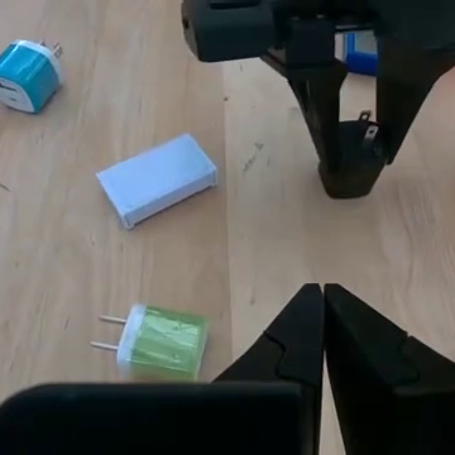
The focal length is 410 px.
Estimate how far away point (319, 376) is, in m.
0.061
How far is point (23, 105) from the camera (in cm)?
26.2
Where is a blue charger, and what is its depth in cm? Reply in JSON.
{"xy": [22, 68], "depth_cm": 24.9}
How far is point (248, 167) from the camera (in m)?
0.270
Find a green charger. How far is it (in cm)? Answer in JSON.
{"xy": [159, 341], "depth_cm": 17.8}
